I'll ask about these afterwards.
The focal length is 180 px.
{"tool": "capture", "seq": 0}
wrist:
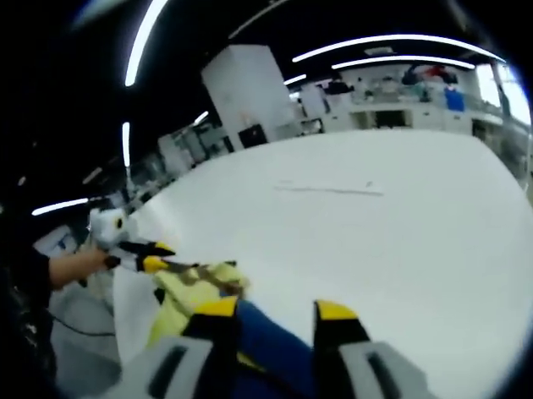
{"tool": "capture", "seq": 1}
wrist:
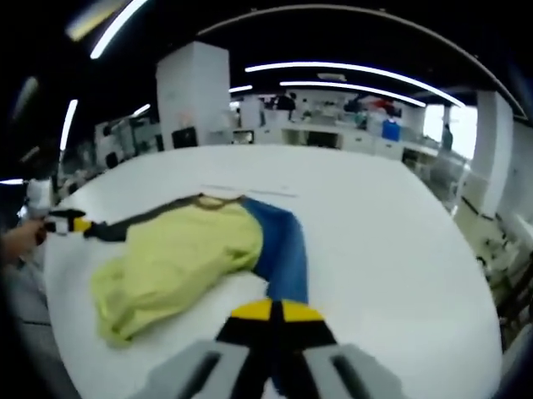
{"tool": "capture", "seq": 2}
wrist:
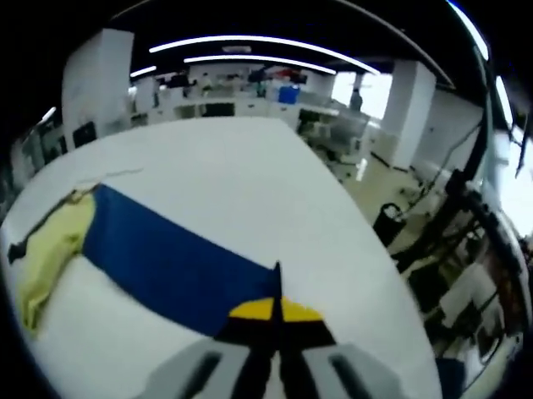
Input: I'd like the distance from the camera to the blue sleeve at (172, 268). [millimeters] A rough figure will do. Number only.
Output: 161
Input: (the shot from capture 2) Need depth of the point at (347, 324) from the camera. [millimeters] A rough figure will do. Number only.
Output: 127
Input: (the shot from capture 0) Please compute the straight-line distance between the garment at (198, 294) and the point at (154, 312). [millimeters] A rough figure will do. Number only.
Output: 133
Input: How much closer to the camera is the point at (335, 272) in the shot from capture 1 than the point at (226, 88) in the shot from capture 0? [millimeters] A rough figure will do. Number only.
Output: 2437
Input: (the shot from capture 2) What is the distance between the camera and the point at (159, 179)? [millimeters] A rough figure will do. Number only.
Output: 313
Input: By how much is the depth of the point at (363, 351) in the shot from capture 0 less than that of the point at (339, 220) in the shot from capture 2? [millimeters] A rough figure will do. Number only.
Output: 213
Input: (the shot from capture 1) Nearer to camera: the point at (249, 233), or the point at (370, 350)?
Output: point at (370, 350)
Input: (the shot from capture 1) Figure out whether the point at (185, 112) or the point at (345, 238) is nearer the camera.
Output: point at (345, 238)
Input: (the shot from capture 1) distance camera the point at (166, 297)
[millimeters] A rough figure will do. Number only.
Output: 148
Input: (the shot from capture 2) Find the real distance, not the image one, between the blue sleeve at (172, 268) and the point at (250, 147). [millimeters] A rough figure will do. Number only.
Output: 388
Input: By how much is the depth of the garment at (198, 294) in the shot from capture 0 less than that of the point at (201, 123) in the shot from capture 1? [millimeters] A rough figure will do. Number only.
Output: 2338
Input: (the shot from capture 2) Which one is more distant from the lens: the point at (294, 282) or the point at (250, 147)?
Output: point at (250, 147)
